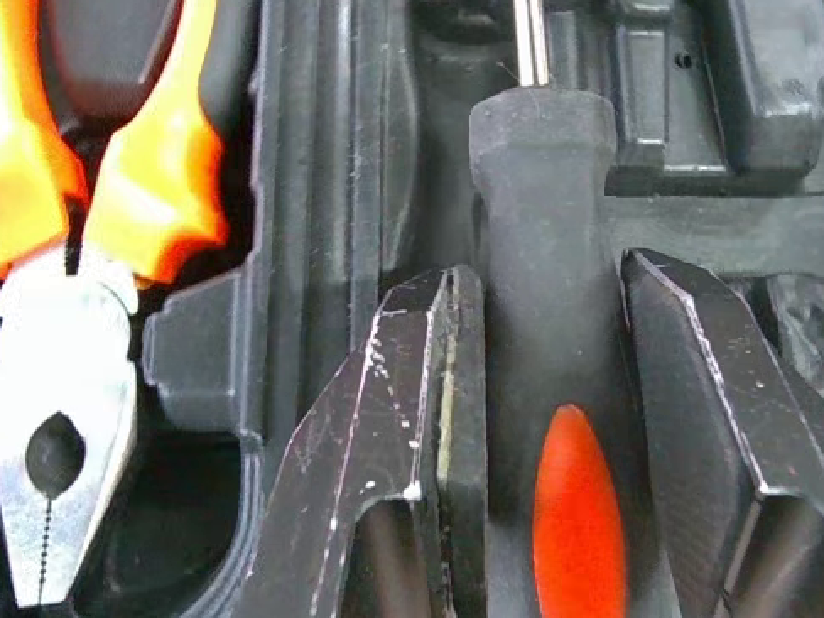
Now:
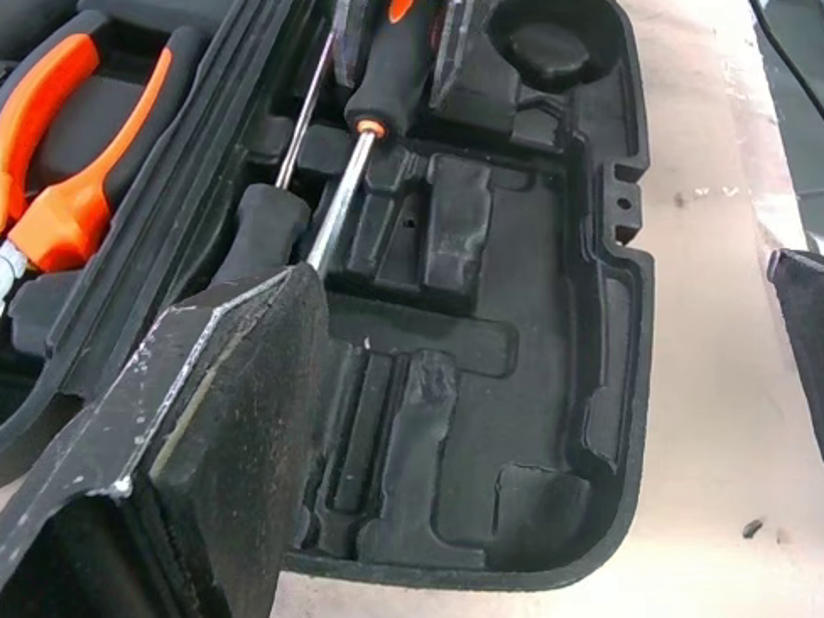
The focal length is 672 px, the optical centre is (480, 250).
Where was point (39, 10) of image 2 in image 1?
out of view
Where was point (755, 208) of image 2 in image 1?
out of view
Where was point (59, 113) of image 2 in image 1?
out of view
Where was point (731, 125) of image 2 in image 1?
out of view
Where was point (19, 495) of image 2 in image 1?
on the gripper
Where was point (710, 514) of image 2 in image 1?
out of view
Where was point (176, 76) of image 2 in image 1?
out of view
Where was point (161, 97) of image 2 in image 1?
out of view
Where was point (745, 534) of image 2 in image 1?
out of view
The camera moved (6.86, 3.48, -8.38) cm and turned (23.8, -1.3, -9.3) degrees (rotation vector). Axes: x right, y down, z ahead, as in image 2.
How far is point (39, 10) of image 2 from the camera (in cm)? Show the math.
Same point in image 1: out of view, so can't triangulate
Estimated depth ≈ 22.7 cm
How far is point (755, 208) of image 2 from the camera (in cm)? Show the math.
Same point in image 1: out of view, so can't triangulate
Estimated depth ≈ 27.4 cm
